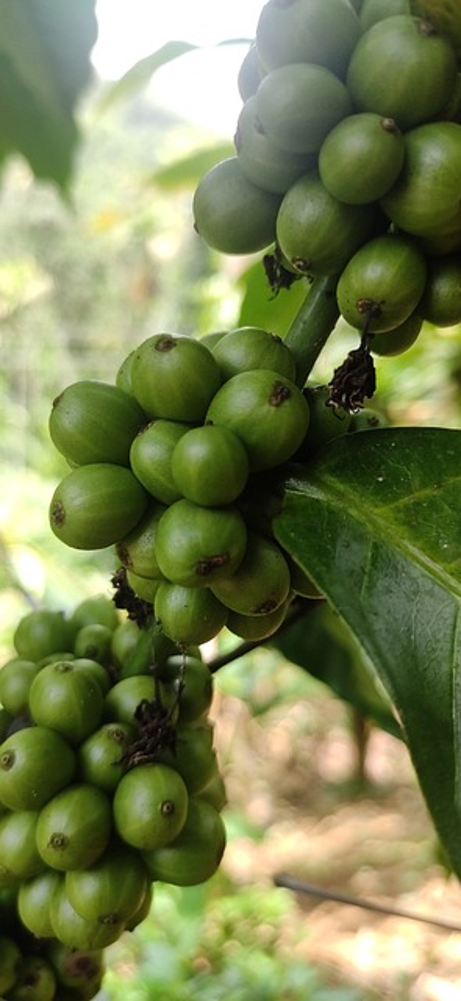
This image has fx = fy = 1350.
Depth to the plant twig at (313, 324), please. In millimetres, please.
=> 181 millimetres
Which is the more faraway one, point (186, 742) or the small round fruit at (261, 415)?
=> point (186, 742)
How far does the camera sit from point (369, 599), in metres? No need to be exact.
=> 0.16 metres
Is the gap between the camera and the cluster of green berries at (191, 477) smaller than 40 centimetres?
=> yes
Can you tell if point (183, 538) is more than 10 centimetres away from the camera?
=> yes
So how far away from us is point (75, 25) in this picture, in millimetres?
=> 209 millimetres
